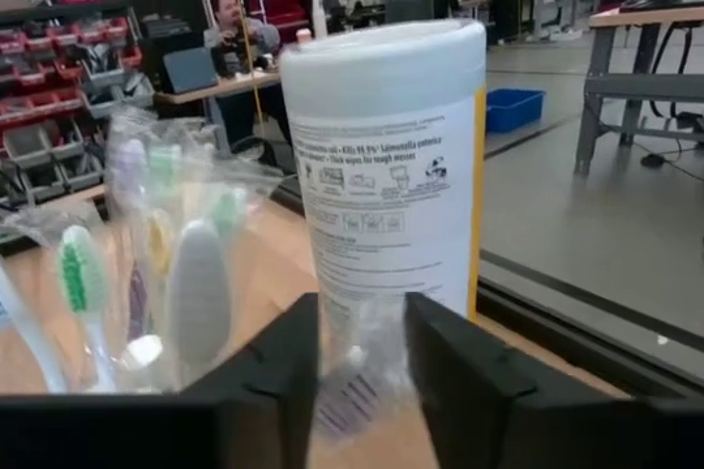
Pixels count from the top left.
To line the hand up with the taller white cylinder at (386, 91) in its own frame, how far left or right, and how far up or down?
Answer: Move the gripper 1.8 cm right and 5.1 cm up.
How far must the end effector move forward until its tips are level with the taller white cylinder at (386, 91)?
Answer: The taller white cylinder at (386, 91): 9.7 cm.
